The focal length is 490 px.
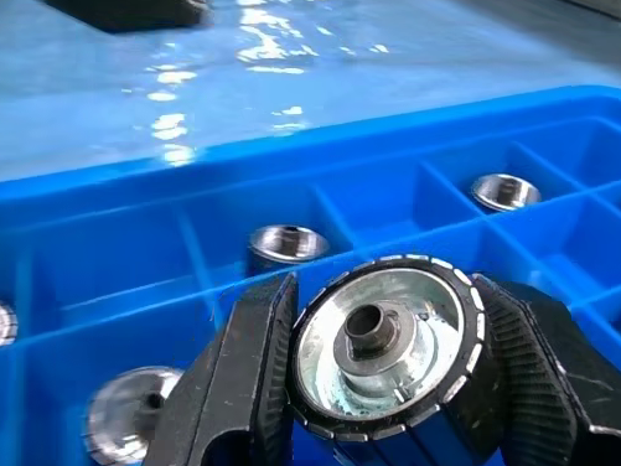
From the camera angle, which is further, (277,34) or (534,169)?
(277,34)

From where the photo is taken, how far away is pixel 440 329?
77mm

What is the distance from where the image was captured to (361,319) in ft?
0.27

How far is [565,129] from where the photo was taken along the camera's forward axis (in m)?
0.24

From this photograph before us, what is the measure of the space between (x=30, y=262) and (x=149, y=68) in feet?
0.97

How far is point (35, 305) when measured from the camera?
6.46 inches

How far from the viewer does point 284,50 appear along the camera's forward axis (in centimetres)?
46.1

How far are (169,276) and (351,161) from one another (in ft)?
0.29

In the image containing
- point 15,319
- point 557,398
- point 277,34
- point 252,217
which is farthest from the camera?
point 277,34

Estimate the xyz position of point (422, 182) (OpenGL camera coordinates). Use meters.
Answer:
(0.050, 0.022, -0.219)

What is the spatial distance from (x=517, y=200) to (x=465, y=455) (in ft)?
0.55

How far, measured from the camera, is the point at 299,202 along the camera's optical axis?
203mm

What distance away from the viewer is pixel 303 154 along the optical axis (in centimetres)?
19.8

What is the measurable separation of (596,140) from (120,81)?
349 millimetres

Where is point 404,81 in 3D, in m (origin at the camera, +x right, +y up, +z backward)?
(0.078, 0.124, -0.401)

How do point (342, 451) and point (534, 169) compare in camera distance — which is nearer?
point (342, 451)

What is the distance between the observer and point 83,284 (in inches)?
7.22

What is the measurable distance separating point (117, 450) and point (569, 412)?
11.4 centimetres

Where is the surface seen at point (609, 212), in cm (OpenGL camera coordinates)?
(12.3, 0.8, -19.6)

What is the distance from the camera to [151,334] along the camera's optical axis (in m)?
0.15

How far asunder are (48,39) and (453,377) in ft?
1.84

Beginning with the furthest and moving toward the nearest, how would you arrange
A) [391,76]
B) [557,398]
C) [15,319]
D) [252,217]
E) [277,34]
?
[277,34], [391,76], [252,217], [15,319], [557,398]

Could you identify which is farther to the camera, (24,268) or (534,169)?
(534,169)
